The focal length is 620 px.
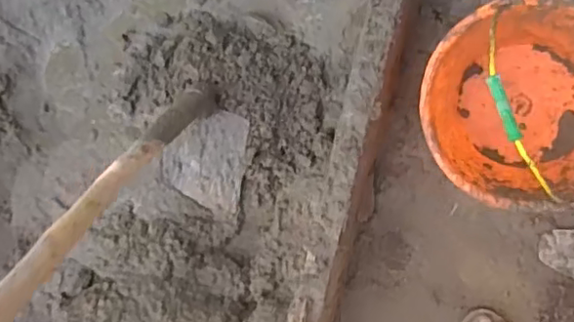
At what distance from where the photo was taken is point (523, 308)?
1.032 meters

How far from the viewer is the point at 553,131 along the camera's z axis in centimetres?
98.3

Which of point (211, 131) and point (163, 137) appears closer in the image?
point (163, 137)

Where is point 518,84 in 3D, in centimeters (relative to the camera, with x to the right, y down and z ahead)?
(38.9, -12.8, 99.1)

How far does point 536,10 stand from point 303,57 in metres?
0.434

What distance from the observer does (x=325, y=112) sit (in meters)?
1.086

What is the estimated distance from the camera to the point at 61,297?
1210 millimetres

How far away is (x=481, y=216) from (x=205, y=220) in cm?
48.9

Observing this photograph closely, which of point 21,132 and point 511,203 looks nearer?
point 511,203

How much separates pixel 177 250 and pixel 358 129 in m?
0.400

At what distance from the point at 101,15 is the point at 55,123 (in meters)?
0.230

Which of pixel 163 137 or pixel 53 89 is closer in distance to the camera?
pixel 163 137

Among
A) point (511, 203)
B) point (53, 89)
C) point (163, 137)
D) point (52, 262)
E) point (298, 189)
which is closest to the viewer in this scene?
point (52, 262)

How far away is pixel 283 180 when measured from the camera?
1.122 metres

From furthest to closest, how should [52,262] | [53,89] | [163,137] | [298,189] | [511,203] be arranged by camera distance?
[53,89] > [298,189] > [163,137] > [511,203] > [52,262]

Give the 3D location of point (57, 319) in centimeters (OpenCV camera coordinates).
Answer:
(-40.7, 28.1, 119.3)

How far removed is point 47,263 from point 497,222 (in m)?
0.690

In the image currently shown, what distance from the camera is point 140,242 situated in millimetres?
1139

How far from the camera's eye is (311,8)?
1.096 m

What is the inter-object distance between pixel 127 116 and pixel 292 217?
1.241 feet

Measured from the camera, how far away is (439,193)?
1.041 m

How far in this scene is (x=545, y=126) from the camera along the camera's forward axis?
98.8 cm

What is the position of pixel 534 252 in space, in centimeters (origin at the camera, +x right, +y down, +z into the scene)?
(41.8, 15.4, 101.4)
